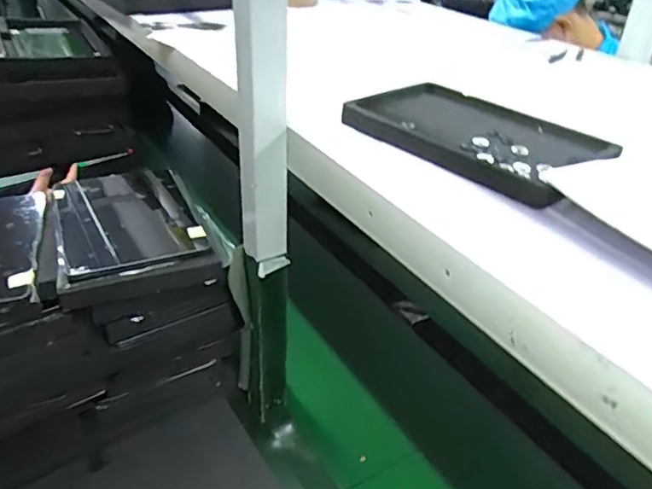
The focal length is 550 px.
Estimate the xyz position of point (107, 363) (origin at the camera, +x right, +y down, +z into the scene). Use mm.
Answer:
(-272, 147, 680)

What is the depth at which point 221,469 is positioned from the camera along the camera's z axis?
2.524 ft

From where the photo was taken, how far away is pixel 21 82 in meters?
1.431

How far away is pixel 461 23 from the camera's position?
121.4 cm

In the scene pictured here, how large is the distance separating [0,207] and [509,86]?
2.879 ft

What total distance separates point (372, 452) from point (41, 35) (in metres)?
1.578

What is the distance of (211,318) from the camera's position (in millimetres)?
749

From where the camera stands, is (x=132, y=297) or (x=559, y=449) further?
(x=559, y=449)

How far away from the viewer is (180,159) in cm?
166.0

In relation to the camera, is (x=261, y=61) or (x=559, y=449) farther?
(x=559, y=449)

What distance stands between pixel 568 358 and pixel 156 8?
1.129 metres

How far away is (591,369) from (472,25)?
1.044 metres

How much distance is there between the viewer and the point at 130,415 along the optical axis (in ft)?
2.528

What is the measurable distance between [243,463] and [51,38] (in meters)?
1.530

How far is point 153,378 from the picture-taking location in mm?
773

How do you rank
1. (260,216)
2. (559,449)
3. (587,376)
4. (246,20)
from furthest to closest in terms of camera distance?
(559,449), (260,216), (246,20), (587,376)

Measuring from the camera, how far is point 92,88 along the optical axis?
1486mm

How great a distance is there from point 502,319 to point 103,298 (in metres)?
0.471

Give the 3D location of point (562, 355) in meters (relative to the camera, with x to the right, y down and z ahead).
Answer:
(0.148, 0.069, 0.341)

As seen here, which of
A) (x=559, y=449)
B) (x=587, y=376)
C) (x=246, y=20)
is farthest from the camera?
(x=559, y=449)

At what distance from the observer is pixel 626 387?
311 mm

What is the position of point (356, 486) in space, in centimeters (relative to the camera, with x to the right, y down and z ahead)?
(4.2, 33.6, 76.2)
